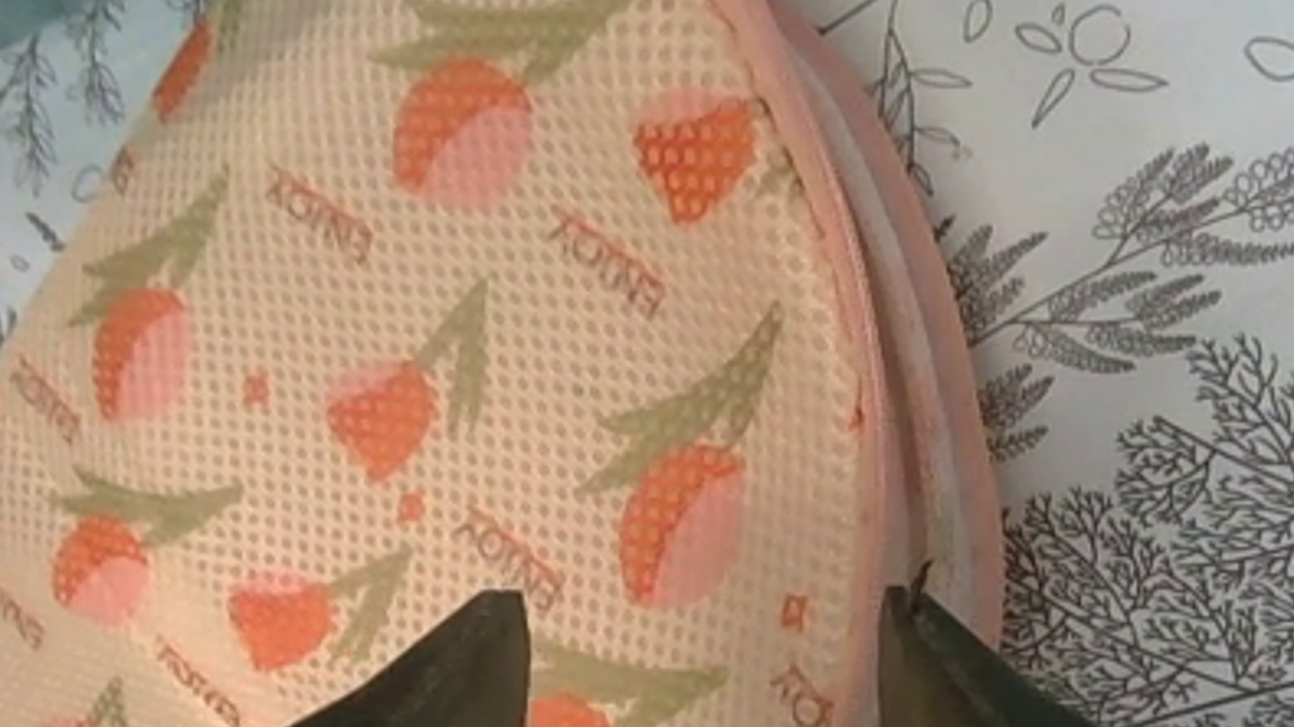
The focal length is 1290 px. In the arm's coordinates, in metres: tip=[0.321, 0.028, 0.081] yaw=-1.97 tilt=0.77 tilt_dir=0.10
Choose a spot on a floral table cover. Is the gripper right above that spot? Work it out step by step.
Floral table cover: pixel (1289, 4)
Going straight down, the gripper lands at: (795, 550)
Error right in the image ≈ 0.055 m
Error up in the image ≈ 0.073 m
Image right, in the arm's axes = (cos(yaw), sin(yaw)) = (cos(-1.97), sin(-1.97)) = (-0.389, -0.921)
Image up, in the arm's axes = (-sin(yaw), cos(yaw)) = (0.921, -0.389)
Move = error right · image right + error up · image up = 0.055 · (-0.389, -0.921) + 0.073 · (0.921, -0.389) = (0.046, -0.079) m
Target = tip + move = (0.321, 0.028) + (0.046, -0.079) = (0.367, -0.051) m
Distance to move = √(0.046² + (-0.079)²) = 0.091 m
Lined up (within 0.02 m)? 0.091 ≥ 0.02, so no
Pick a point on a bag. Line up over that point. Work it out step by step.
Bag: pixel (502, 257)
Going straight down, the gripper lands at: (795, 550)
Error right in the image ≈ -0.052 m
Error up in the image ≈ 0.038 m
Image right, in the arm's axes = (cos(yaw), sin(yaw)) = (cos(-1.97), sin(-1.97)) = (-0.389, -0.921)
Image up, in the arm's axes = (-sin(yaw), cos(yaw)) = (0.921, -0.389)
Move = error right · image right + error up · image up = -0.052 · (-0.389, -0.921) + 0.038 · (0.921, -0.389) = (0.055, 0.033) m
Target = tip + move = (0.321, 0.028) + (0.055, 0.033) = (0.376, 0.061) m
Distance to move = √(0.055² + 0.033²) = 0.064 m
Lined up before the move (within 0.02 m)? 0.064 ≥ 0.02, so no
